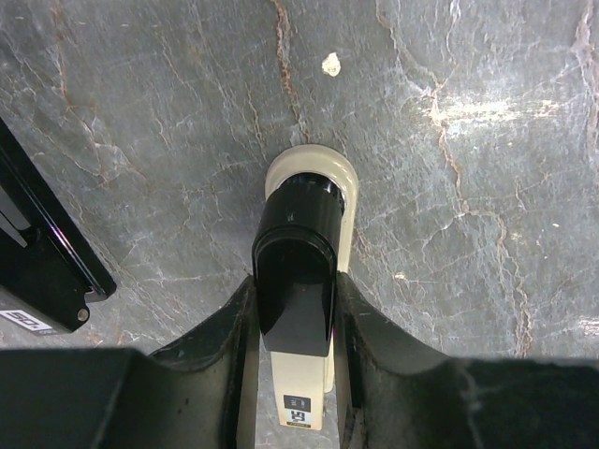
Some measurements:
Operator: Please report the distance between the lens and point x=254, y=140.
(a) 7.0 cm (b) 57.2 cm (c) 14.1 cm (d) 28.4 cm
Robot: c
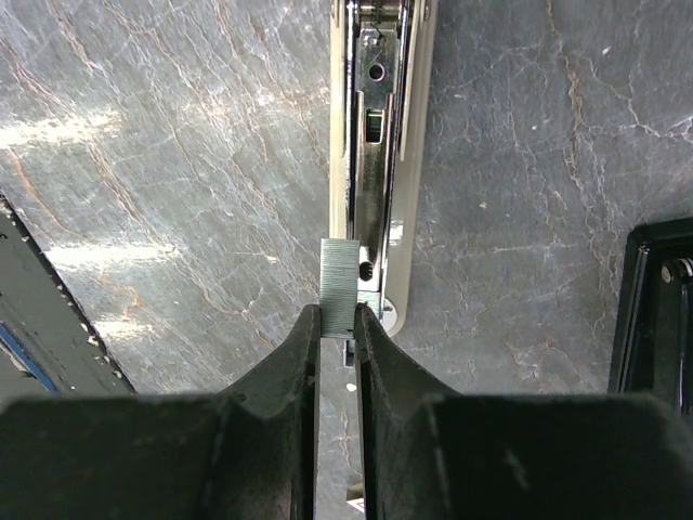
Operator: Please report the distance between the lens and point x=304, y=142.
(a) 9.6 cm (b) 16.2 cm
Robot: b
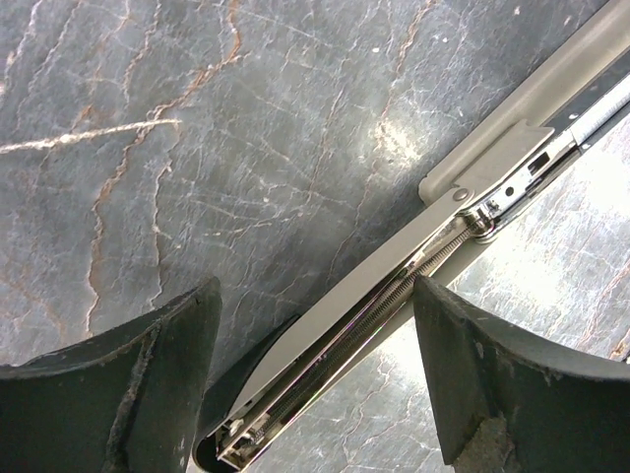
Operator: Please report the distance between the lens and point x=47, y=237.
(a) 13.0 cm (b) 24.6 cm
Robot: a
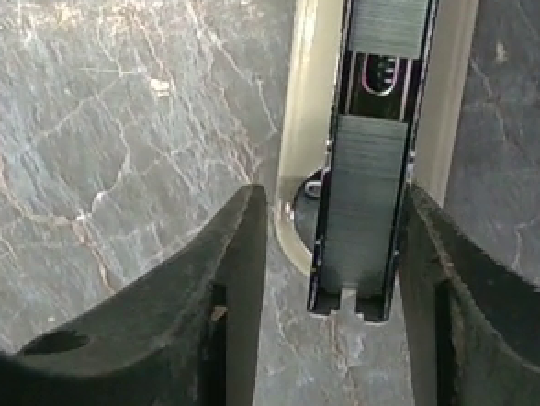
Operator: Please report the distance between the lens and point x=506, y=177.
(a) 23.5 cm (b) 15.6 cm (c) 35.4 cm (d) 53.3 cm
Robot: b
